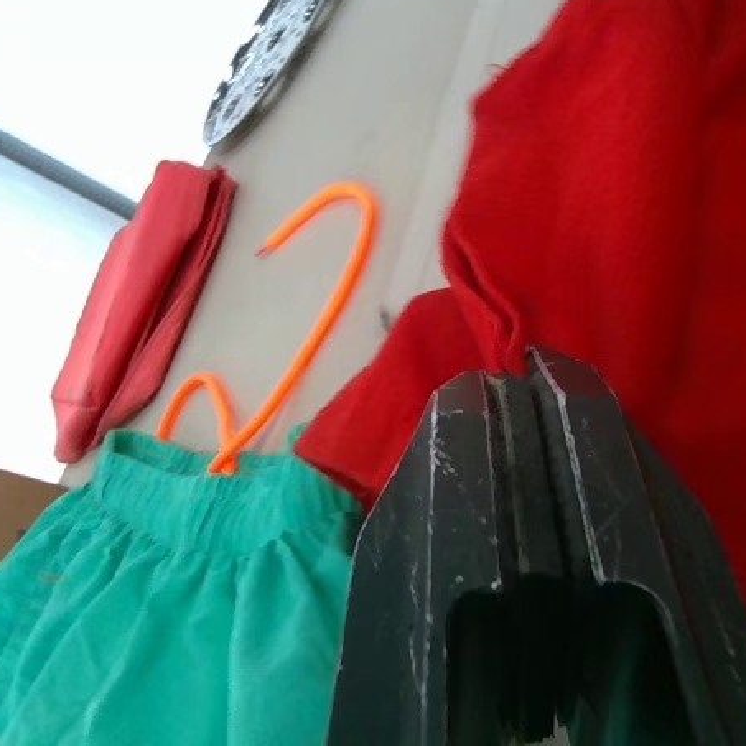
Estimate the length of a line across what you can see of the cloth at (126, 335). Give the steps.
Actual size ≈ 21.9 cm
Edge pixels: (75, 459), (196, 167)
Size in the image = √((196 − 75)² + (459 − 167)²) = 316 px
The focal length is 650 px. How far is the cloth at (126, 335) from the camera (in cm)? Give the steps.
Distance = focal length × actual size / size in the image = 650 × 21.9 / 316 = 45.0 cm
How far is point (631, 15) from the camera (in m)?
0.145
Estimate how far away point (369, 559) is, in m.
0.061
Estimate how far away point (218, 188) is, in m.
0.449
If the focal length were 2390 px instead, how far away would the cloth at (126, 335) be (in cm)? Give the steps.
Distance = focal length × actual size / size in the image = 2390 × 21.9 / 316 = 165.6 cm
